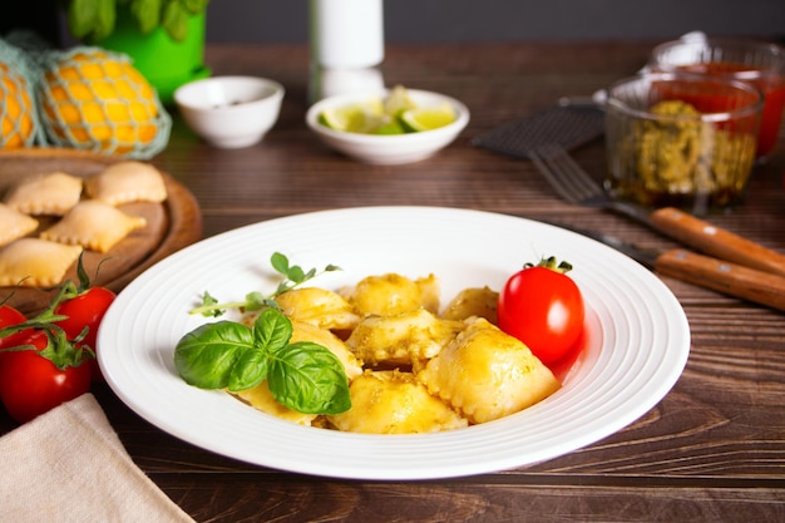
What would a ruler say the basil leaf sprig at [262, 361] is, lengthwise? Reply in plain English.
8 centimetres.
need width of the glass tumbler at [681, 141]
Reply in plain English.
I'd put it at 9 centimetres.
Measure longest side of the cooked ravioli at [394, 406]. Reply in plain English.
About 6 centimetres.
